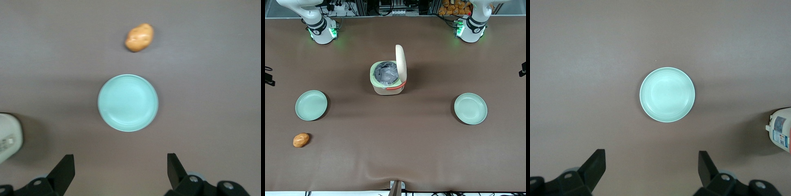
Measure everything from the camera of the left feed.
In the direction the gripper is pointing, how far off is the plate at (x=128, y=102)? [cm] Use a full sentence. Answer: Along the gripper's pointing direction, the plate at (x=128, y=102) lies ahead of the fingertips by 39.0 cm.
